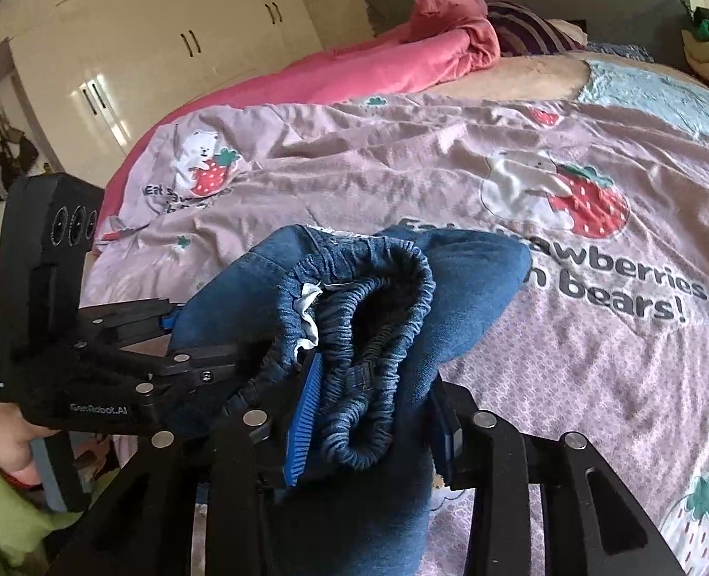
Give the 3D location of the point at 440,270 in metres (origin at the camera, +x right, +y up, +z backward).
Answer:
(0.042, 0.009, -0.149)

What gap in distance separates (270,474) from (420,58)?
86.6 centimetres

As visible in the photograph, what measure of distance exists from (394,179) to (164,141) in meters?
0.535

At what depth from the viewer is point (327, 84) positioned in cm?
58.5

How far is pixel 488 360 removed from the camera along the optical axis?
0.156 metres

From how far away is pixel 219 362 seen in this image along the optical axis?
12.5 cm

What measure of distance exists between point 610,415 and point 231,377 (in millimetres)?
188

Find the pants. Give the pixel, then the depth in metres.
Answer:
[467, 286], 0.136 metres

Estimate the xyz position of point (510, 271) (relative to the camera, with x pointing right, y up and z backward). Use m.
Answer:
(0.080, 0.008, -0.146)

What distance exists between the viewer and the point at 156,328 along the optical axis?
0.170 m

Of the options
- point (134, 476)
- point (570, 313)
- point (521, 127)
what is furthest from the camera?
point (521, 127)

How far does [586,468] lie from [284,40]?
2923 millimetres

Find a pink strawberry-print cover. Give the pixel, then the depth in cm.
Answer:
(619,368), 12.1 cm

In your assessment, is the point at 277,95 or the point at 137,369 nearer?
the point at 137,369

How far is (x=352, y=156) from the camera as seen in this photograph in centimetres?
36.9

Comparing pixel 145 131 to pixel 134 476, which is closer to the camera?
pixel 134 476

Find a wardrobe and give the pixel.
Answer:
(138, 38)

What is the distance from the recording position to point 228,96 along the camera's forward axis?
634mm

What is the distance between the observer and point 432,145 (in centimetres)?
33.1

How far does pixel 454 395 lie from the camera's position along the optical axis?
0.088 meters
